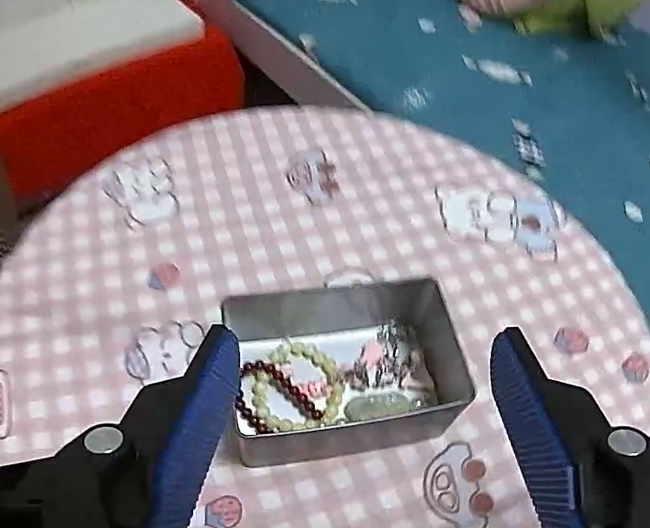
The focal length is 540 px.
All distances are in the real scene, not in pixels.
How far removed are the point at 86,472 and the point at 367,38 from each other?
1226 millimetres

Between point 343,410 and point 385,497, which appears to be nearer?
point 385,497

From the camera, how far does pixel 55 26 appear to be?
1.15m

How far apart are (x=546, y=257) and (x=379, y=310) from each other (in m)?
0.19

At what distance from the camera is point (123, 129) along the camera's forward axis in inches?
48.12

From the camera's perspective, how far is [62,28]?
114.2 centimetres

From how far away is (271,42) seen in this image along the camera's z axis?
47.48 inches

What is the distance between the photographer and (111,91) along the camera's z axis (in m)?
1.13

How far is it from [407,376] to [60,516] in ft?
1.08

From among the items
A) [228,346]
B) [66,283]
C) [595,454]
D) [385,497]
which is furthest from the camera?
[66,283]

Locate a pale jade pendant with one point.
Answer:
(378, 405)

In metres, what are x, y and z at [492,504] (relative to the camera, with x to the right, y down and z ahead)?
(0.110, 0.167, 0.327)

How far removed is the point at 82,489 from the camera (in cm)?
7.1

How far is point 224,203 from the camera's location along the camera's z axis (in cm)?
45.9

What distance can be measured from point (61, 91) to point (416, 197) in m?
0.95

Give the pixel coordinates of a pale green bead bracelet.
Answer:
[297,357]

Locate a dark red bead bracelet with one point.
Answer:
(249, 397)

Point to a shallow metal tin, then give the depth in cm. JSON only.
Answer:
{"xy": [456, 349], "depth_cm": 32.7}

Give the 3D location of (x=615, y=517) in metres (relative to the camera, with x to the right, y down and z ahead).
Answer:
(0.042, 0.040, 0.065)

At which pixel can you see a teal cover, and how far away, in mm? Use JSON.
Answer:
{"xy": [539, 95], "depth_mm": 1115}

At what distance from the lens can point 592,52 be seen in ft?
4.23

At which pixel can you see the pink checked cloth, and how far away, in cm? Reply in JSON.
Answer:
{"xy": [365, 217], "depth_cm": 46.8}

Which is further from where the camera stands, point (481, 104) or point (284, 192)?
point (481, 104)
